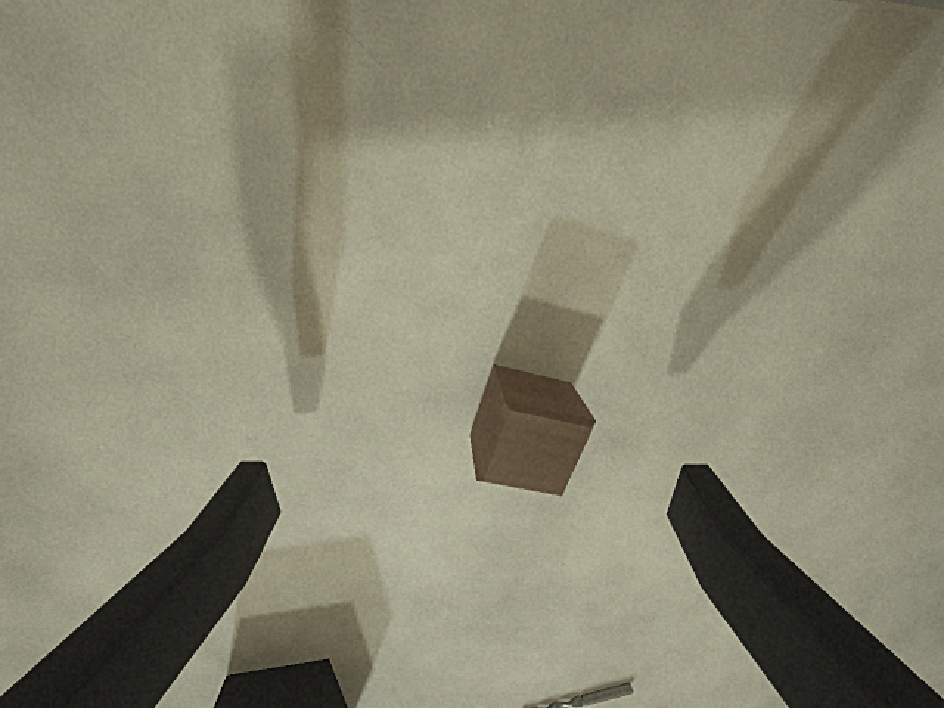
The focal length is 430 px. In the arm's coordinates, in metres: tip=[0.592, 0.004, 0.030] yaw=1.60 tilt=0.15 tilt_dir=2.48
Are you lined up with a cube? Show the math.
Cube: at (528, 431)
Spot straight below the gripper: (465, 430)
Error right in the image: about 0.014 m
Error up in the image: about 0.015 m
Image right, in the arm's axes = (cos(yaw), sin(yaw)) = (cos(1.60), sin(1.60)) = (-0.029, 1.000)
Image up, in the arm's axes = (-sin(yaw), cos(yaw)) = (-1.000, -0.029)
Move = error right * image right + error up * image up = 0.014 * (-0.029, 1.000) + 0.015 * (-1.000, -0.029) = (-0.015, 0.014) m
New position = tip + move = (0.592, 0.004) + (-0.015, 0.014) = (0.577, 0.018) m
Distance to move = sqrt((-0.015)^2 + 0.014^2) = 0.021 m
Lined up (within 0.02 m)? 0.021 >= 0.02, so no
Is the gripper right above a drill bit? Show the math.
Drill bit: at (595, 696)
Spot straight below the gripper: (465, 430)
Error right in the image: about 0.058 m
Error up in the image: about -0.144 m
Image right, in the arm's axes = (cos(yaw), sin(yaw)) = (cos(1.60), sin(1.60)) = (-0.029, 1.000)
Image up, in the arm's axes = (-sin(yaw), cos(yaw)) = (-1.000, -0.029)
Move = error right * image right + error up * image up = 0.058 * (-0.029, 1.000) + (-0.144) * (-1.000, -0.029) = (0.142, 0.062) m
New position = tip + move = (0.592, 0.004) + (0.142, 0.062) = (0.734, 0.066) m
Distance to move = sqrt(0.142^2 + 0.062^2) = 0.155 m
Lined up (within 0.02 m)? 0.155 >= 0.02, so no
